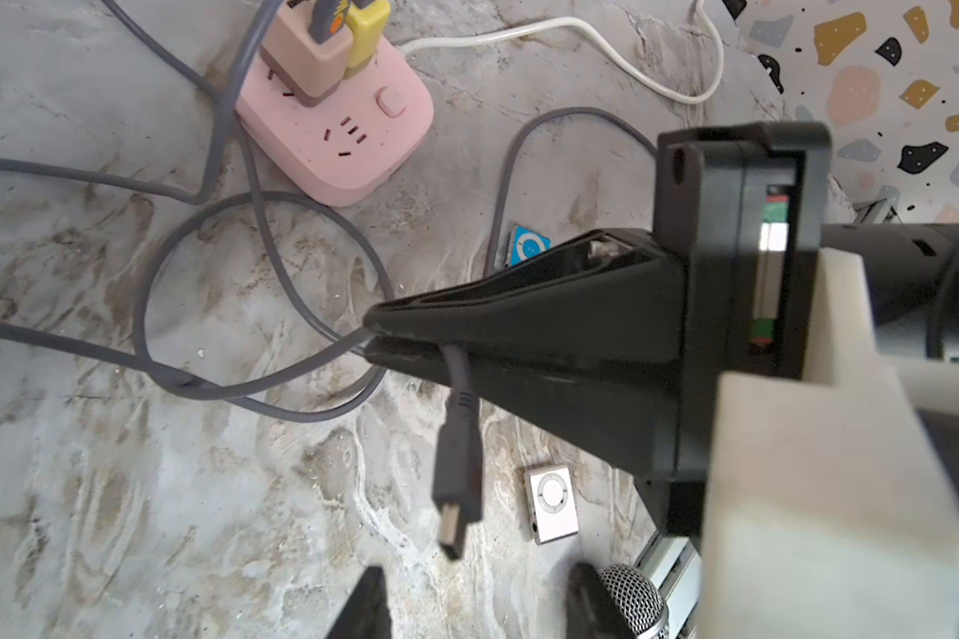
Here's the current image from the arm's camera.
Relative to the gripper's current aim, how far over and up or down is the power strip at pixel (x=338, y=121)? Give it in mm. Just the number. Use signs: + is right and down. Answer: -78, -29
If we only count the gripper's forward direction, how far is the power strip at pixel (x=338, y=121) from the fingertips? Give it in mm. Just the number. Answer: 253
